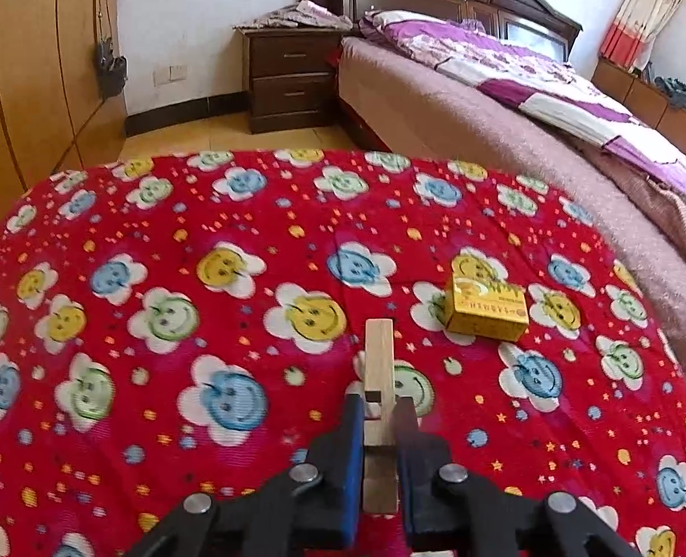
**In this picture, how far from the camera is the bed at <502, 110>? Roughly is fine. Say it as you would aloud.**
Thirty-two inches

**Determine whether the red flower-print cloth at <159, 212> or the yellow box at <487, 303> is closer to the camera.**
The yellow box

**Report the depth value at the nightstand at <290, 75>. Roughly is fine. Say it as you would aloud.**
Fifty-four inches

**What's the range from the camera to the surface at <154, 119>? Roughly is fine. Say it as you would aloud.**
Sixty-one inches

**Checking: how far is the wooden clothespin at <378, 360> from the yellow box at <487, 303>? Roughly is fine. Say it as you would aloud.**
Three inches

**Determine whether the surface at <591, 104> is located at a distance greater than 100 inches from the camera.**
Nope

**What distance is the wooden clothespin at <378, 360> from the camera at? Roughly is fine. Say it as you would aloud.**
Five inches

